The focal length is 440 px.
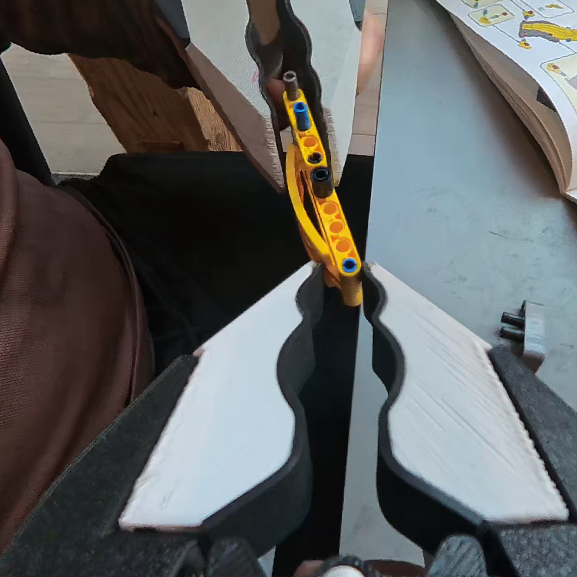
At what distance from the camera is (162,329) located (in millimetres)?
306

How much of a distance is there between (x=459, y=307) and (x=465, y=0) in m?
0.195

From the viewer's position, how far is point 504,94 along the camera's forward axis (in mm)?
227

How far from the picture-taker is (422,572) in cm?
14.0

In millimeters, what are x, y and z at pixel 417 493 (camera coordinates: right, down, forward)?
(21, 32, 64)

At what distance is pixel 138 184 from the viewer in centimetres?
37.9

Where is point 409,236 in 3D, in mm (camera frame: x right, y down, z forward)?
(59, -24, 201)

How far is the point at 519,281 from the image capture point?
7.15 inches

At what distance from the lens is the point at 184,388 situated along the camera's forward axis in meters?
0.089

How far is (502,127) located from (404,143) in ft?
0.172

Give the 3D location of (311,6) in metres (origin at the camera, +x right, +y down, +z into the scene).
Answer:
(0.012, -0.109, 0.178)

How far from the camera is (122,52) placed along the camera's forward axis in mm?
326

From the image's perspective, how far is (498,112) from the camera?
22.6 centimetres

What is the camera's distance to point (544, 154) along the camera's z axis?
210 millimetres

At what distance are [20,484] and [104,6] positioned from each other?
10.90 inches
